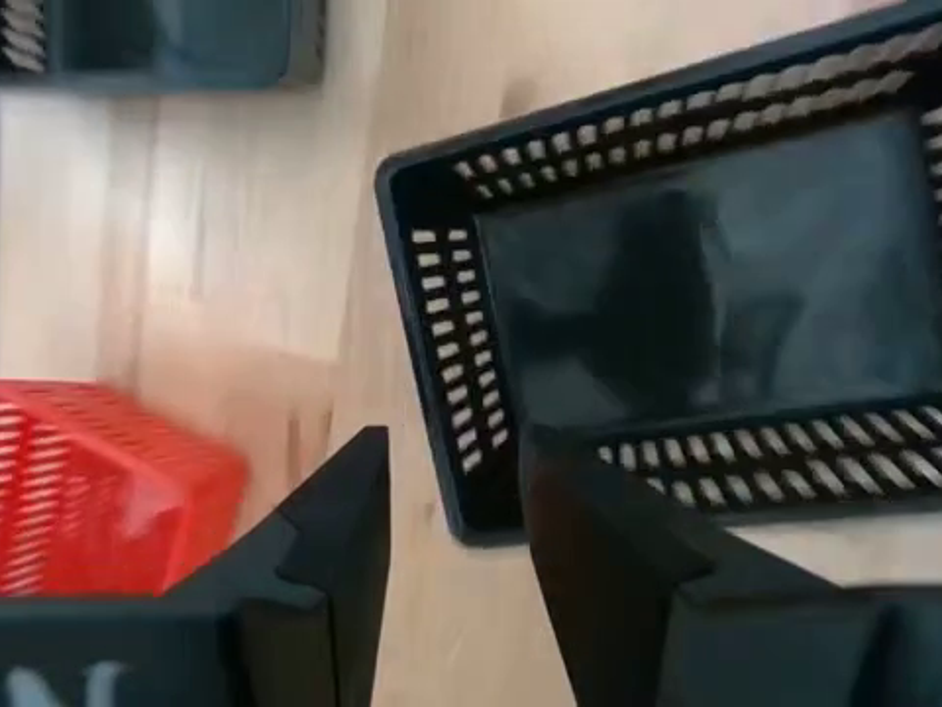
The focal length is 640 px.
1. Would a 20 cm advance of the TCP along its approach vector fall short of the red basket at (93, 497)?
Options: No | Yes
No
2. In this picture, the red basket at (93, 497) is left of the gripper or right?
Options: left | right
left
